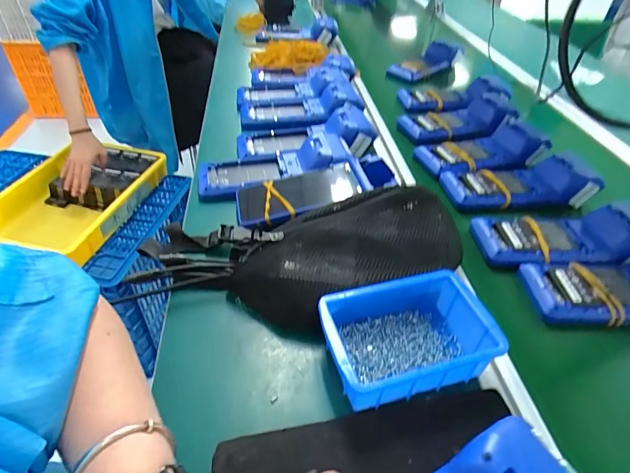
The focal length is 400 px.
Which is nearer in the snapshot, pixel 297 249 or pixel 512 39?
pixel 297 249

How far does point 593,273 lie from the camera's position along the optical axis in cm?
46.8

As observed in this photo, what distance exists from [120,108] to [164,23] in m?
0.237

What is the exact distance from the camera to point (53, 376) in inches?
9.80

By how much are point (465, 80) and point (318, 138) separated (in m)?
0.753

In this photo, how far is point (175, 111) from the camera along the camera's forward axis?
113.1 cm

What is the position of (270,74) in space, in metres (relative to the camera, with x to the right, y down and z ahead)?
(-0.093, -0.340, 0.839)

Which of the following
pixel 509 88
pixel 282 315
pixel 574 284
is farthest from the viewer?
pixel 509 88

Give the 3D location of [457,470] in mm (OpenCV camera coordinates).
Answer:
(99, 163, 279)

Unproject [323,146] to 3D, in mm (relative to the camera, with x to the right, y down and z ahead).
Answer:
(12, -126, 563)

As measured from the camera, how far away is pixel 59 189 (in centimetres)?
97.6

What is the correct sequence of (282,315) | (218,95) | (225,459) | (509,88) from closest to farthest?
1. (225,459)
2. (282,315)
3. (509,88)
4. (218,95)

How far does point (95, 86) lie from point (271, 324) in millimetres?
913

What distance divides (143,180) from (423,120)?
68.6 cm

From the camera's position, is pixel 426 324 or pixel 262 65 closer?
pixel 426 324

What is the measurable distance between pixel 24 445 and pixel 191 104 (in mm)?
1032

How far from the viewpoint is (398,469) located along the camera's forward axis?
0.304 m

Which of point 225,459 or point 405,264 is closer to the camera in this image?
point 225,459

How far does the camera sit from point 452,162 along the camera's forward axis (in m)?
0.647

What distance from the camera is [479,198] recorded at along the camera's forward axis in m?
0.571

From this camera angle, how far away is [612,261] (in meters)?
0.490

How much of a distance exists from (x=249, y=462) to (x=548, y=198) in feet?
1.754

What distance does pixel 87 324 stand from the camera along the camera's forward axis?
280mm
